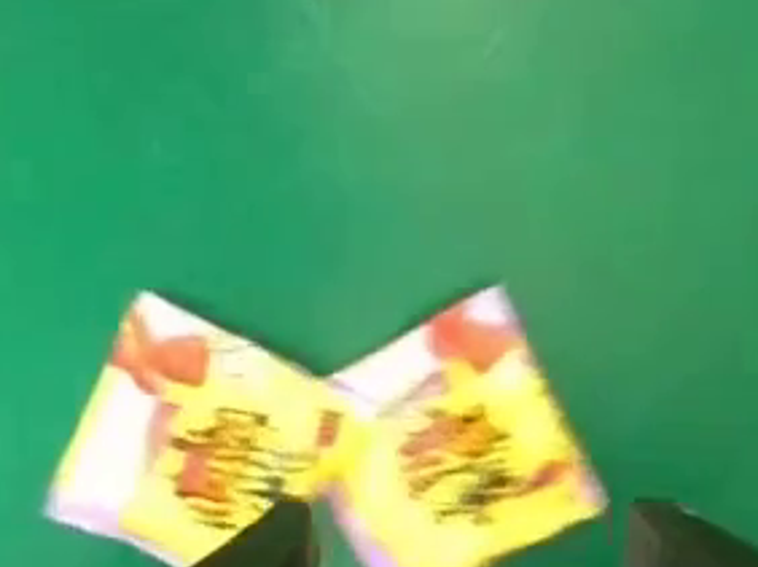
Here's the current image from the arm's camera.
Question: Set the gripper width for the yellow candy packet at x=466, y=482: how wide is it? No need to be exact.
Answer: 8 cm

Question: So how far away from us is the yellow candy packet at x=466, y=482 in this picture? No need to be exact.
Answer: 28 cm

